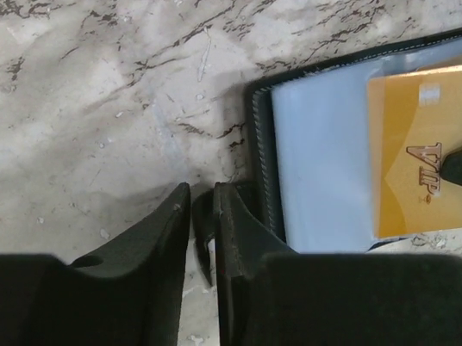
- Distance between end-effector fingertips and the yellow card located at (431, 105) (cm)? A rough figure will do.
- 11 centimeters.
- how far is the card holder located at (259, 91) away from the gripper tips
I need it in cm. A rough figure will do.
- 4 centimeters.
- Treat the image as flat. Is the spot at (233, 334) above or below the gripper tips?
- Below.
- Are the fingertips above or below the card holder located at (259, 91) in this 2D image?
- Below.
